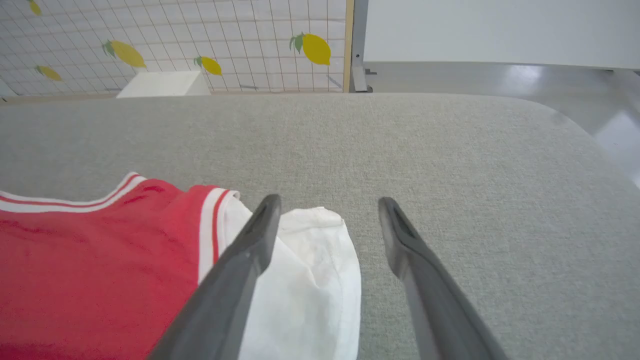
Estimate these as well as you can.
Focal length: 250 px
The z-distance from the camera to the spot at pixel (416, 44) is 0.865 metres.
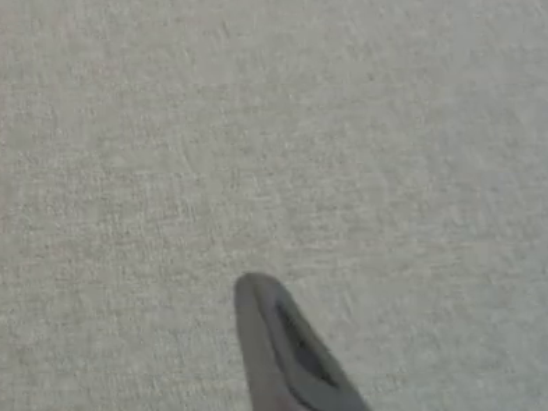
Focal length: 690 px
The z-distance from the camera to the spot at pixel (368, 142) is 0.228 metres.
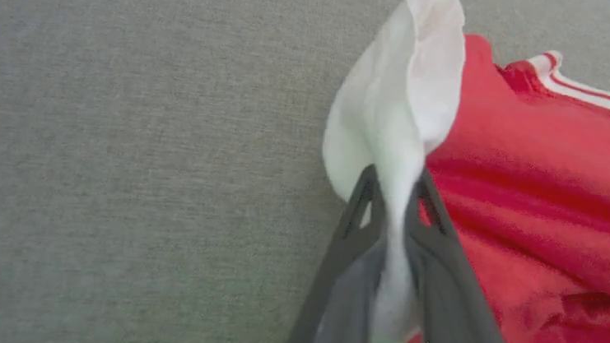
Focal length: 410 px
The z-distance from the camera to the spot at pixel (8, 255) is 0.140 metres.
